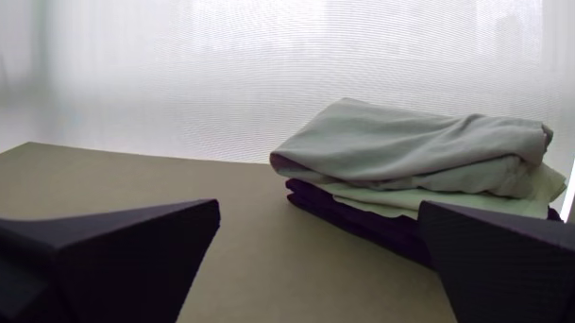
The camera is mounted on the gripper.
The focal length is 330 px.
distance from camera to the point at column 403, row 301, in inches? Number only.
Answer:
9.8
How far does the point at column 529, row 307 lie from the point of view of this shot, in inches? Number only.
Answer:
1.9
Say the depth of the point at column 166, row 229. (in inches) Number only.
Answer:
3.0
Determine whether the point at column 91, row 191 is positioned farther from the camera than the point at column 233, row 150. Return a boolean.
Answer:
False
Which one is more in the foreground, the point at column 326, row 246 or the point at column 224, row 142?
Answer:
point at column 326, row 246
Let me check the distance from the point at column 326, row 246 to the point at column 166, row 229. (in inches) Number only.
Answer:
11.2
